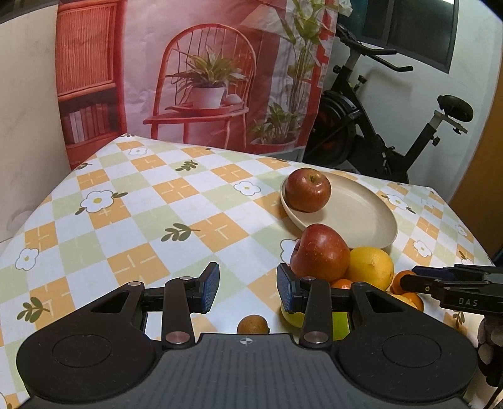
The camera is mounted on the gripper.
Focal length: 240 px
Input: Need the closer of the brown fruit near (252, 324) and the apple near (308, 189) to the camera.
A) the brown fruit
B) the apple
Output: A
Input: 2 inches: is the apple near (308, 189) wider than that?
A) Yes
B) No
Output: A
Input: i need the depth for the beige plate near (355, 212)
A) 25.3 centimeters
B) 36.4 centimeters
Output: B
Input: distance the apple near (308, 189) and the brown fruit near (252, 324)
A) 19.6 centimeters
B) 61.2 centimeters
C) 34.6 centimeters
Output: A
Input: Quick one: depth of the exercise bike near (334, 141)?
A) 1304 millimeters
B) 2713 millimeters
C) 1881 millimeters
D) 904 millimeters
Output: A
